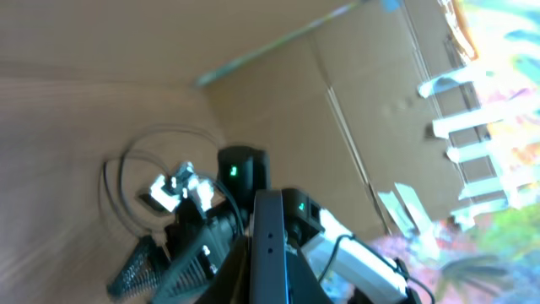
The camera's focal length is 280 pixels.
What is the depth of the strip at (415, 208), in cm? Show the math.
Physical span ~ 19.8 cm
Edges: (402, 184), (427, 230)
Span in pixels = sqrt((427 - 402)**2 + (230 - 184)**2) = 52 px
Distance from the camera = focal length * physical span / span in pixels = 280 * 19.8 / 52 = 106.6 cm
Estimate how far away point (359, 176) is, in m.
1.006
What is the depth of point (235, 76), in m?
1.034
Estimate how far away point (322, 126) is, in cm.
100.1
